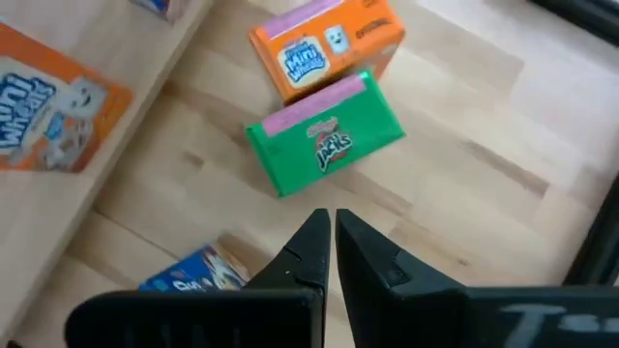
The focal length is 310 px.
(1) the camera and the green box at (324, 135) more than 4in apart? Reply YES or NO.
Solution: YES
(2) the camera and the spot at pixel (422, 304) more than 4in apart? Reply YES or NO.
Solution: NO
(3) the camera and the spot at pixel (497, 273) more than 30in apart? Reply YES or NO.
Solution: NO
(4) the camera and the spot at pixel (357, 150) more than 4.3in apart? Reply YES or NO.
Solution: YES
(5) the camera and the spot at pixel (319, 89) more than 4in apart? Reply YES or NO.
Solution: YES
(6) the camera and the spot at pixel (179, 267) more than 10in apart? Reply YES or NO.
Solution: NO
